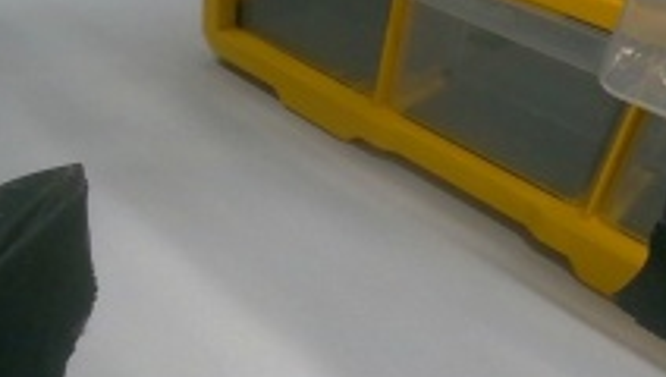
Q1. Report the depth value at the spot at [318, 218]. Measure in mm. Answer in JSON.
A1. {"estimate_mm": 324}

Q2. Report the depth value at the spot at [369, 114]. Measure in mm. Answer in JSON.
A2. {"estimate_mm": 363}

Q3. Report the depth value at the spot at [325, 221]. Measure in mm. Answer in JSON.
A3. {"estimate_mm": 323}

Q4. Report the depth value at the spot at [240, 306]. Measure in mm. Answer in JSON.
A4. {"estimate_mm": 274}

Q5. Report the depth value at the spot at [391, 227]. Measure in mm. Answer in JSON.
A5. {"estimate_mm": 325}

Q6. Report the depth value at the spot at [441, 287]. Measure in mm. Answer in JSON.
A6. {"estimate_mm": 297}

